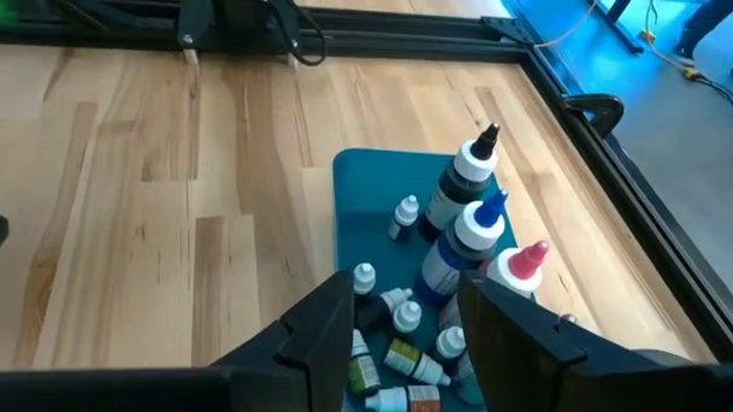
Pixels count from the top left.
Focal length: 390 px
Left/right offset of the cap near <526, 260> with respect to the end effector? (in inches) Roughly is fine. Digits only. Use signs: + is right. +3
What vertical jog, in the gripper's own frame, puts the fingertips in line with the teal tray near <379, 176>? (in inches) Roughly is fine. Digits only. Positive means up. -1
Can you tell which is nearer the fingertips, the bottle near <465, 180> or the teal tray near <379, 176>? bottle
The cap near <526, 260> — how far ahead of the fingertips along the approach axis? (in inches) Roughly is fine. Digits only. 4
